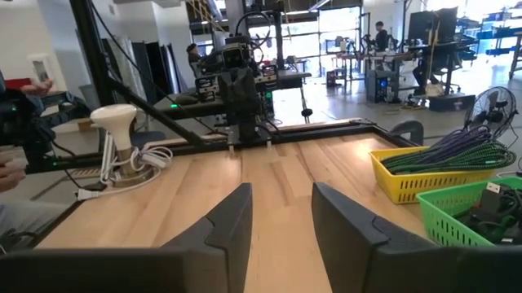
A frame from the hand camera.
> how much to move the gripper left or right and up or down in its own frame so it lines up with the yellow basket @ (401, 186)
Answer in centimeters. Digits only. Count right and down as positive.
[21, 14]
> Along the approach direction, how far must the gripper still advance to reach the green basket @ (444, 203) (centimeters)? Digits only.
20
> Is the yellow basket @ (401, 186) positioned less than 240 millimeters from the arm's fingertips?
nope
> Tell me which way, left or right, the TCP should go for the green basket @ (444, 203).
right
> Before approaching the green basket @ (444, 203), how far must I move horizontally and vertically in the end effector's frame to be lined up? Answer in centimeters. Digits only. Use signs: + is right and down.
[23, 13]
